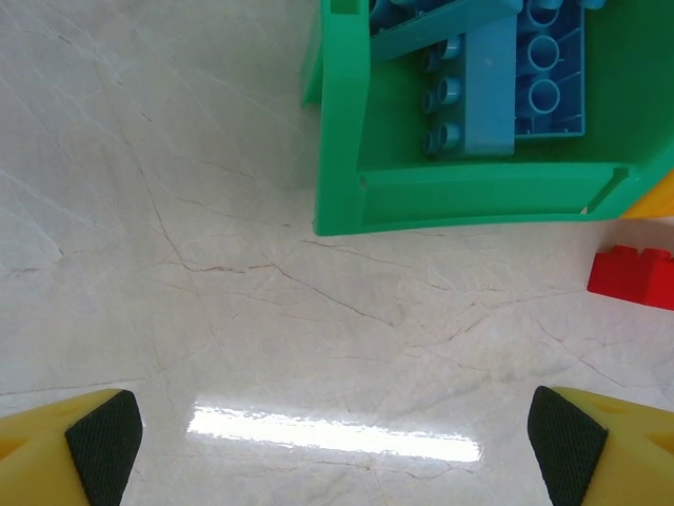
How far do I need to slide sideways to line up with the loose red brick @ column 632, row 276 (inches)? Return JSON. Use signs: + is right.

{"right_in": 5.1}

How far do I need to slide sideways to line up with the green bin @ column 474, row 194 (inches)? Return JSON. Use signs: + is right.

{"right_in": 1.9}

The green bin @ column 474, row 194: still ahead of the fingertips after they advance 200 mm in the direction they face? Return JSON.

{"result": false}

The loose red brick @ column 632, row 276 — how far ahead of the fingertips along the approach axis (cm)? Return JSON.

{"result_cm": 8.6}

